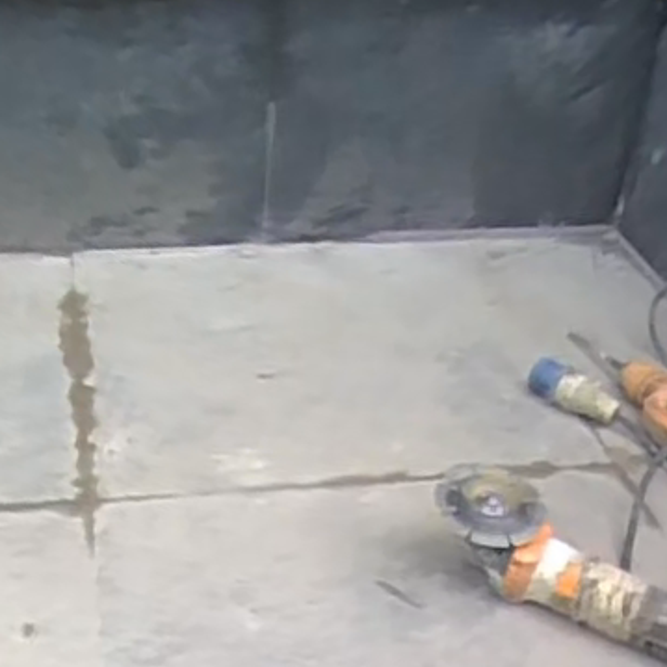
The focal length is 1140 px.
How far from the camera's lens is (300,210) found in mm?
1776

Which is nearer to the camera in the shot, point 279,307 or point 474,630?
point 474,630

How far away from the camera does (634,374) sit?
145.8cm

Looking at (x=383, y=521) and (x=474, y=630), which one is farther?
(x=383, y=521)

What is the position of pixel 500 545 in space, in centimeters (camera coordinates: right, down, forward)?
(16.1, 20.4, 110.2)

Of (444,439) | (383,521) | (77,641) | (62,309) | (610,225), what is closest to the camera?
(77,641)

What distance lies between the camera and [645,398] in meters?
1.432

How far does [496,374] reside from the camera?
154.5cm

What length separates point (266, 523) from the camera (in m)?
1.208

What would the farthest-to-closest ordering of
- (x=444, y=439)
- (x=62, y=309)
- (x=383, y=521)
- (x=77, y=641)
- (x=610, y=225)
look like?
1. (x=610, y=225)
2. (x=62, y=309)
3. (x=444, y=439)
4. (x=383, y=521)
5. (x=77, y=641)

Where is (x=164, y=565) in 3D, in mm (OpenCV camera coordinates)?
(-170, 234, 1145)

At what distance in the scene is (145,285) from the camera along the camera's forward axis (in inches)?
64.35

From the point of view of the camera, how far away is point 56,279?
1.608 metres

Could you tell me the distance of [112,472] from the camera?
125.6 centimetres

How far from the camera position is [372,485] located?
1290 mm

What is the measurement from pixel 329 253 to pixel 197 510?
0.633 m

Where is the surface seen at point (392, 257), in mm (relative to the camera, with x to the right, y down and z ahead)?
(92, -118, 1758)

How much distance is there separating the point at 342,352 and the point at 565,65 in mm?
619

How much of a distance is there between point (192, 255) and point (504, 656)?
849mm

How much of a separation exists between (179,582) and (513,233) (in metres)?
0.979

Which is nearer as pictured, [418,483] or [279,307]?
[418,483]

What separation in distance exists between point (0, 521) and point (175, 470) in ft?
0.647

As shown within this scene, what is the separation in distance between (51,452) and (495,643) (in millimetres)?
538
